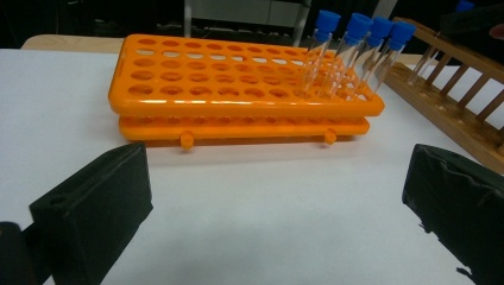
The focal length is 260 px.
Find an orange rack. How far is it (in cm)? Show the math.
Position in the image: (199, 89)
Edges: (110, 87), (382, 109)
Size in the image = sqrt((382 - 110)^2 + (109 - 87)^2) = 273 px
Actual size: about 23.8 cm
Depth = focal length * actual size / size in the image = 260 * 23.8 / 273 = 22.7 cm
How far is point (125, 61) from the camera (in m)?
0.22
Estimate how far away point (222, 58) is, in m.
0.27
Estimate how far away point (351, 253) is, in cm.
18.0
